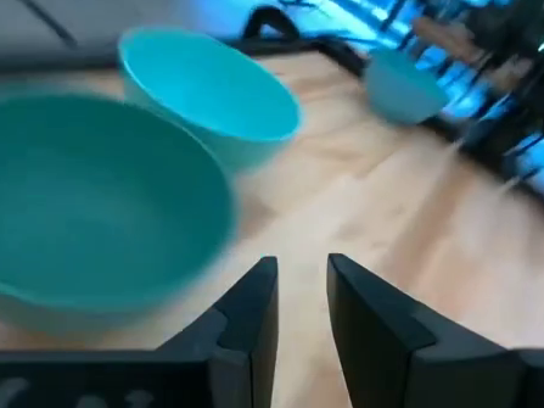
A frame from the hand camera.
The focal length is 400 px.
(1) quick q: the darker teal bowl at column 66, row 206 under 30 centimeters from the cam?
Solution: yes
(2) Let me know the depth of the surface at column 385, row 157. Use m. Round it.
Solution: The surface at column 385, row 157 sits about 0.54 meters away.
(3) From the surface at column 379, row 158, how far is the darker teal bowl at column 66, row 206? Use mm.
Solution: Approximately 396 millimeters.
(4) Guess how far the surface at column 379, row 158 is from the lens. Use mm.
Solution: I'd estimate 526 millimeters.
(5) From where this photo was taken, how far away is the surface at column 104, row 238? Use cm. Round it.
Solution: 24 centimeters, roughly.
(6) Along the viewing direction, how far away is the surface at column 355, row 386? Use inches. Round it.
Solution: 3 inches or so.
